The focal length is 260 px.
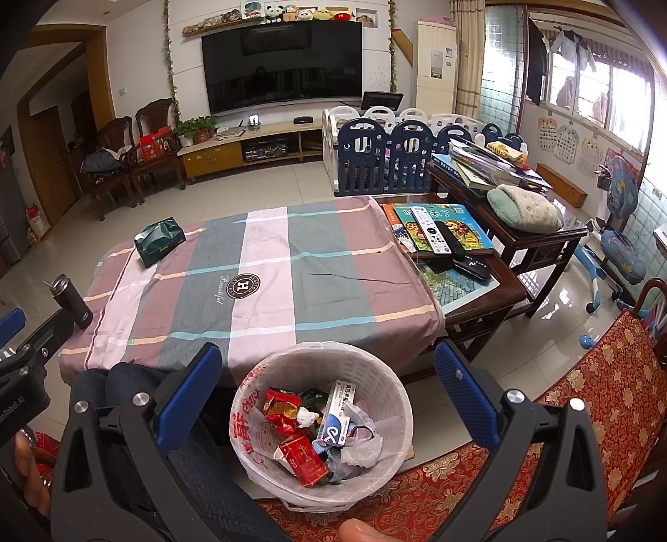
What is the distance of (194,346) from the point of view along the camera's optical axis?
1.431 feet

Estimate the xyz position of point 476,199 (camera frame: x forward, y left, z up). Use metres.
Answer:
(0.695, -0.463, 0.224)

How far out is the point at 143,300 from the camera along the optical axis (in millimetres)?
526

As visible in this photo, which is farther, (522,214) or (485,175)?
(485,175)

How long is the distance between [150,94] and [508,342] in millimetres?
3723

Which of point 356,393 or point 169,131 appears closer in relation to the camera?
point 356,393

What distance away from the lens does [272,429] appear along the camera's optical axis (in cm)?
41.6

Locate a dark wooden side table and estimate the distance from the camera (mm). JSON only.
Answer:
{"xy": [510, 238], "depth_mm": 567}

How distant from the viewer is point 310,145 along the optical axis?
93.18 inches

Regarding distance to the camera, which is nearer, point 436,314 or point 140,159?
point 436,314

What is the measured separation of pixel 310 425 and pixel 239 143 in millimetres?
2420

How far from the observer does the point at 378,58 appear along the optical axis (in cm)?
209.6

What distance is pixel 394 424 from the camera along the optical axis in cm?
34.8

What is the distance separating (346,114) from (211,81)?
1.49 meters

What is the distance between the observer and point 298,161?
2.51 metres

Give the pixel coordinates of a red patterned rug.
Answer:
[584,396]

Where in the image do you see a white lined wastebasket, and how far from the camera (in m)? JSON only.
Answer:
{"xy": [377, 377], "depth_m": 0.405}

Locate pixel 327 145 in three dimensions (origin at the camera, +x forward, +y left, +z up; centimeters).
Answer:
(194.1, 2.0, 102.7)

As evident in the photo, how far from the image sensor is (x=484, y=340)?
68.3cm

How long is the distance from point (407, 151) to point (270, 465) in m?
1.91
